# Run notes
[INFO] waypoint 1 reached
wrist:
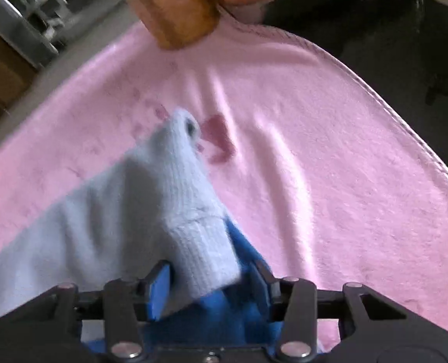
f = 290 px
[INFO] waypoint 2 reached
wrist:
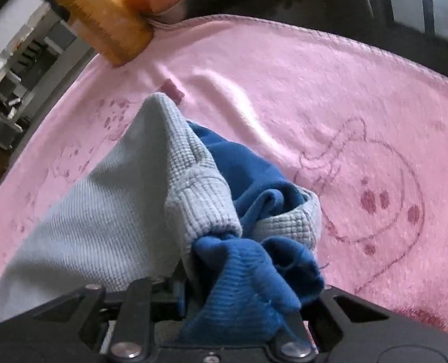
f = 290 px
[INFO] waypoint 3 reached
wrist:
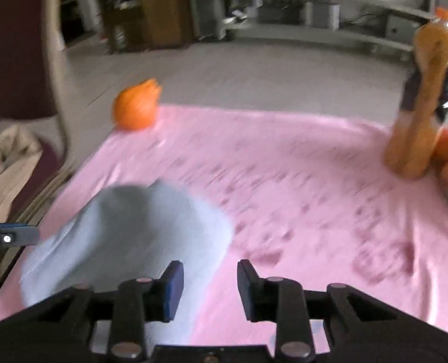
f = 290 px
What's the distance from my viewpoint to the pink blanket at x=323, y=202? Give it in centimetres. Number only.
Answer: 42.6
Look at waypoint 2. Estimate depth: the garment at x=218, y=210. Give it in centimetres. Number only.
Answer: 11.6
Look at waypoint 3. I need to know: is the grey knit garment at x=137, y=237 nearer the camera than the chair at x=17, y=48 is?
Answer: yep
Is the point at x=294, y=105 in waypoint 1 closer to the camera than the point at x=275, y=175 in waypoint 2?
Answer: nope
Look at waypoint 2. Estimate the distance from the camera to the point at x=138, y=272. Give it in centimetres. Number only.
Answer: 16.0
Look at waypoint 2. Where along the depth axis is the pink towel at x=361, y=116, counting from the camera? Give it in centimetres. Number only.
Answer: 17.9
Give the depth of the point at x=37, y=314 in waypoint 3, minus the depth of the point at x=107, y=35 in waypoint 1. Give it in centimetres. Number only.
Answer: -154.2
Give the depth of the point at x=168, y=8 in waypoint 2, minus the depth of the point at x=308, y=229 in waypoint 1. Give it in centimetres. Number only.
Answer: 17.5
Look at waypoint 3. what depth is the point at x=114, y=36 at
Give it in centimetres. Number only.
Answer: 226.2
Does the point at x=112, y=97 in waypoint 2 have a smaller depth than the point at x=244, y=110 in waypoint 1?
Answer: nope
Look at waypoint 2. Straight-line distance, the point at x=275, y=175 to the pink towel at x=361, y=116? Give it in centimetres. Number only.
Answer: 8.9
